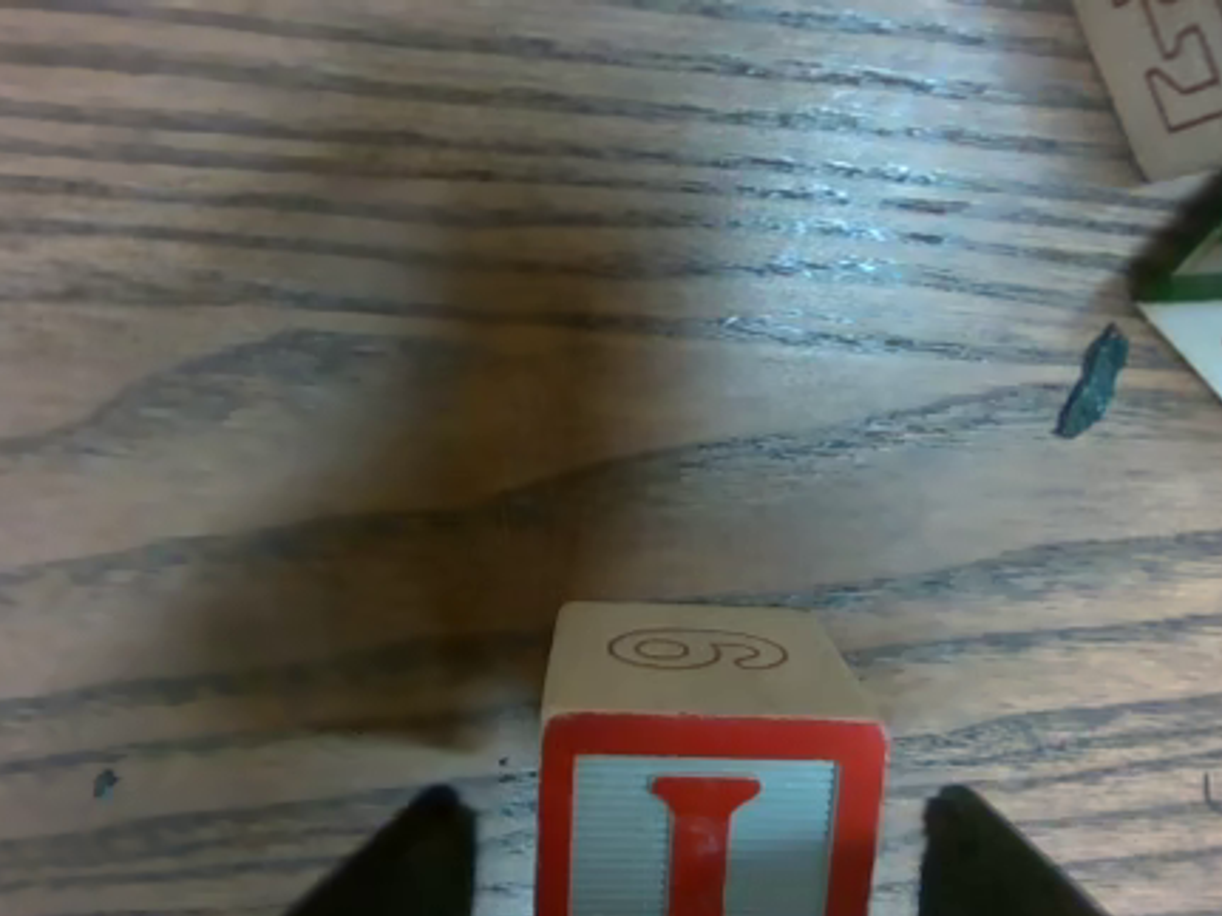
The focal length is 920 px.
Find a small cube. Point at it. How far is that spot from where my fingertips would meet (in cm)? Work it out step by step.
Where the fingertips would meet: at (674, 838), depth ≈ 9.5 cm
Small cube: at (715, 741), depth ≈ 7.7 cm
Forward = object depth - fingertip depth = 7.7 - 9.5 = -1.8 cm
Right of the fingertips ≈ 0.4 cm
Down from the fingertips ≈ -1.5 cm
Straight-line distance = sqrt(forward^2 + right^2 + down^2) = sqrt((-1.8)^2 + 0.4^2 + (-1.5)^2) = 2.4 cm
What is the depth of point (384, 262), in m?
0.097
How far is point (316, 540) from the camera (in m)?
0.102
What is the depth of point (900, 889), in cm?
11.6
